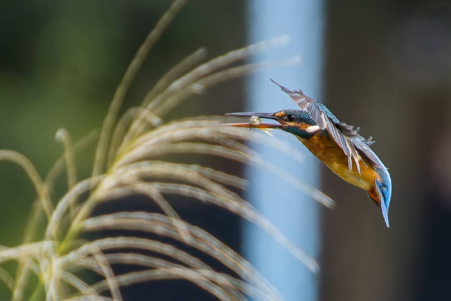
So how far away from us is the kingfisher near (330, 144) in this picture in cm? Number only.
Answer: 38.2
